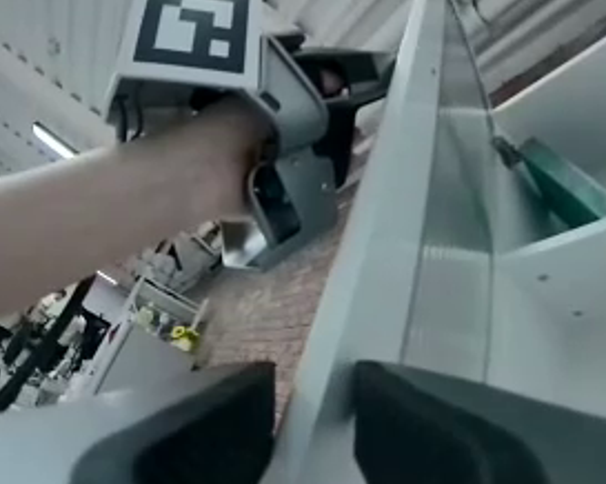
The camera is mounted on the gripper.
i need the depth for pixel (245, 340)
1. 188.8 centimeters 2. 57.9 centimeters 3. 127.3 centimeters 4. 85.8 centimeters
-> 1.
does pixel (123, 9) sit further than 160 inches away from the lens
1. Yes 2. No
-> 2.
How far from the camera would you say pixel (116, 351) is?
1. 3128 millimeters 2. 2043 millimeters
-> 2.
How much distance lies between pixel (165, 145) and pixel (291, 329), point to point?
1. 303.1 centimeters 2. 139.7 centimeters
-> 2.
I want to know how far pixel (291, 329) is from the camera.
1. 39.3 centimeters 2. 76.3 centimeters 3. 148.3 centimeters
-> 3.
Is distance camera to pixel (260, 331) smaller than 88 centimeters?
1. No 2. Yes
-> 1.
